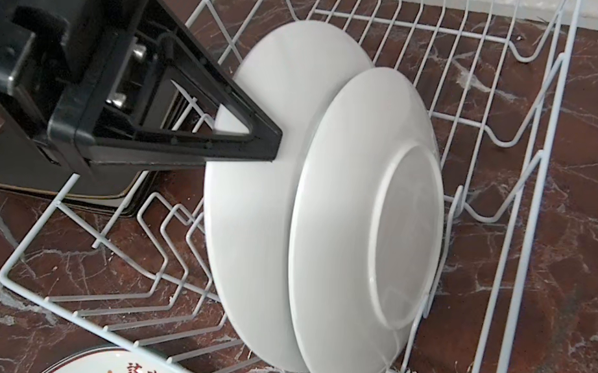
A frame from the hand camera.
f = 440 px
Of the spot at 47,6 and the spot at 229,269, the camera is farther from the spot at 229,269.
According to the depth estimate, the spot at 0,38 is fourteen centimetres from the camera.
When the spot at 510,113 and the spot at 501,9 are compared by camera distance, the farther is the spot at 501,9.
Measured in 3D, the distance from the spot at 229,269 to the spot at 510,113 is thirty-four centimetres.
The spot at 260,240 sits twenty-two centimetres from the camera.
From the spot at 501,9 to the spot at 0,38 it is fifty-two centimetres.
